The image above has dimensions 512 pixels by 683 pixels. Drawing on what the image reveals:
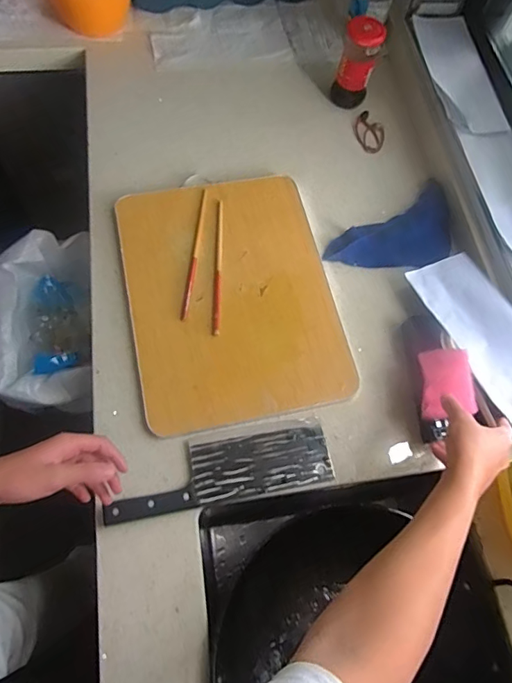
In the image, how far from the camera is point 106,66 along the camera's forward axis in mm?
911

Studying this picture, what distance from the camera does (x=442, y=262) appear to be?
731 mm

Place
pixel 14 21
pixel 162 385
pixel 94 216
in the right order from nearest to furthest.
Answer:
pixel 162 385 < pixel 94 216 < pixel 14 21

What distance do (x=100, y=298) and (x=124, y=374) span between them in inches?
5.01

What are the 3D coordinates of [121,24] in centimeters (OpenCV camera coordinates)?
(-26.3, -62.1, 92.5)

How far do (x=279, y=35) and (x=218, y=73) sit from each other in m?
0.167

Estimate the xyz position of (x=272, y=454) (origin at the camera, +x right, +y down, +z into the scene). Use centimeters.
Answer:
(2.2, 15.0, 62.3)

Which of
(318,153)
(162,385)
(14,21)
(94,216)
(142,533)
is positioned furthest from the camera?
(14,21)

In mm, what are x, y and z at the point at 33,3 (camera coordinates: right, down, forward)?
(-426, -647, 904)

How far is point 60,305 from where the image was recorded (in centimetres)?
79.9

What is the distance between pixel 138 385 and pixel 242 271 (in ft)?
0.755

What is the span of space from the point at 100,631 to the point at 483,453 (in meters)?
0.462

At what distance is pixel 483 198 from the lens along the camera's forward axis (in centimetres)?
74.1

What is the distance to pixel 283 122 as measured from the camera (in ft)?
2.802

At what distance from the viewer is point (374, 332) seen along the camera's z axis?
27.95 inches

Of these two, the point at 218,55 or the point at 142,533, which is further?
the point at 218,55

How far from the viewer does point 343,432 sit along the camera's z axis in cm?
64.9

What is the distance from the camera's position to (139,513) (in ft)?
1.864

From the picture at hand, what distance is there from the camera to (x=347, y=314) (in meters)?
0.725

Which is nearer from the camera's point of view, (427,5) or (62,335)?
(62,335)

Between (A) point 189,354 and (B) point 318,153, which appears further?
(B) point 318,153

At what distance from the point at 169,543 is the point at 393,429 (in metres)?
0.330

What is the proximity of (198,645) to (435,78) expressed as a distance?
0.936 metres
